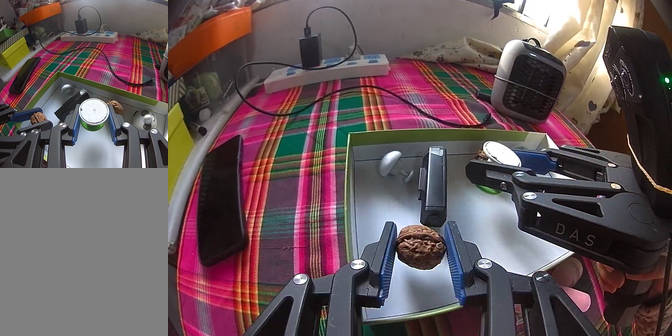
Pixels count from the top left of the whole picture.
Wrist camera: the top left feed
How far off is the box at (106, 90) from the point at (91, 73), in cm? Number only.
7.7
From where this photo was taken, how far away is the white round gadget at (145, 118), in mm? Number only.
109
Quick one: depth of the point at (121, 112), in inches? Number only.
5.0
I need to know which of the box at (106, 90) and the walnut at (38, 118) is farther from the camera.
box
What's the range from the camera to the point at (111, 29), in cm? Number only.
41.6
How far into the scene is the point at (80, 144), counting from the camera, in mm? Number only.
125
